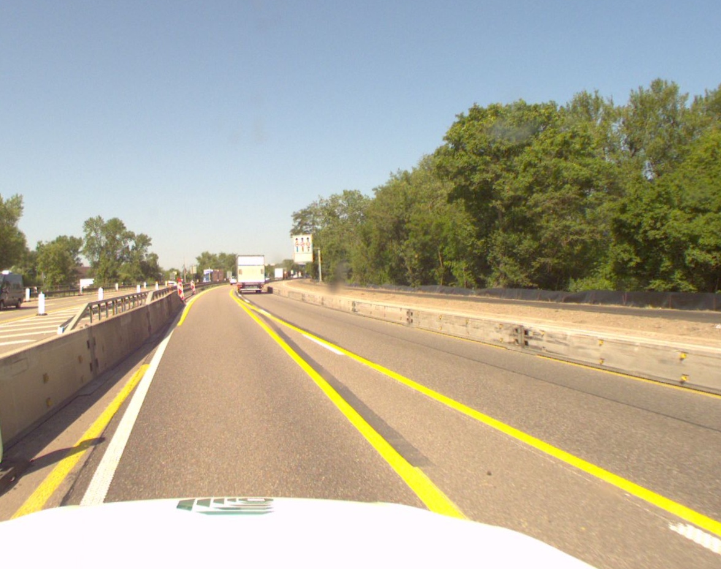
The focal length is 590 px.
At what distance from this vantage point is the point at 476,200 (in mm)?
38147

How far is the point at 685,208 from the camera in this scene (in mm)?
23445

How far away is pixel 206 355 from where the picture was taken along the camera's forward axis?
1154cm

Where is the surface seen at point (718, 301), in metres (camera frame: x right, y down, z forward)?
(10.23, 0.46, 21.00)

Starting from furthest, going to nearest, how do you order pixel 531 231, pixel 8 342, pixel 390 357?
pixel 531 231, pixel 8 342, pixel 390 357

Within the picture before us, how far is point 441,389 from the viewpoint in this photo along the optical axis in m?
8.26

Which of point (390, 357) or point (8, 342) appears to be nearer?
point (390, 357)

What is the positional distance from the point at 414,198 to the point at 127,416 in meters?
49.1

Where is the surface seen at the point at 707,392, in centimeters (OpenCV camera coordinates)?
(404, 129, 856)

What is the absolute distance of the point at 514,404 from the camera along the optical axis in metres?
7.51

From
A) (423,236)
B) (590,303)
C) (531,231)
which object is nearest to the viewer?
(590,303)

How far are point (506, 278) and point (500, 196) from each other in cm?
459

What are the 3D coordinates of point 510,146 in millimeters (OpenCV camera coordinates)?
(6922, -6804, 32040)

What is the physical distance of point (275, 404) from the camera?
711 cm

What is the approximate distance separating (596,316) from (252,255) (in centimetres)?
3459

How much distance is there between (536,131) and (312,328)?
2276 centimetres

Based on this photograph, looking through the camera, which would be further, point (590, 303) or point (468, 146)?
point (468, 146)

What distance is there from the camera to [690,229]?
869 inches

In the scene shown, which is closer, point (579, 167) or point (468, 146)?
point (579, 167)

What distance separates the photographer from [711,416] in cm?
716

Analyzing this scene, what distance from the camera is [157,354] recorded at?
11.4 metres

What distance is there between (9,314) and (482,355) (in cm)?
3094

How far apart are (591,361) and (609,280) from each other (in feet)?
57.7
